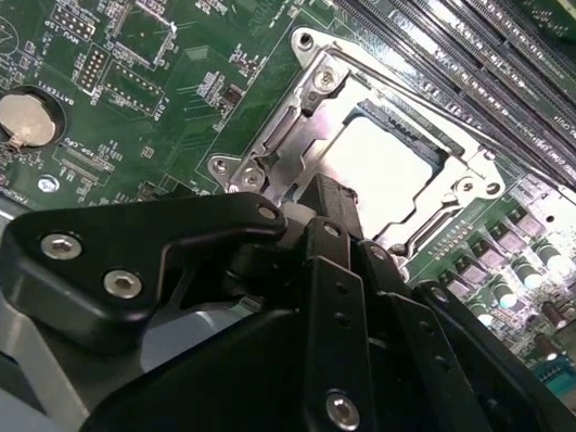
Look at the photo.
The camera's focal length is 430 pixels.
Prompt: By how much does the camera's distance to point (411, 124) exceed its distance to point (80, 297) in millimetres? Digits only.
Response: 91

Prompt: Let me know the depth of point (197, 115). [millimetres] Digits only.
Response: 161

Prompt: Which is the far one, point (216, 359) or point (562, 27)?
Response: point (562, 27)

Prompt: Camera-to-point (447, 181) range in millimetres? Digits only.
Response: 165

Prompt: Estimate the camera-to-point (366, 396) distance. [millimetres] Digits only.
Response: 67

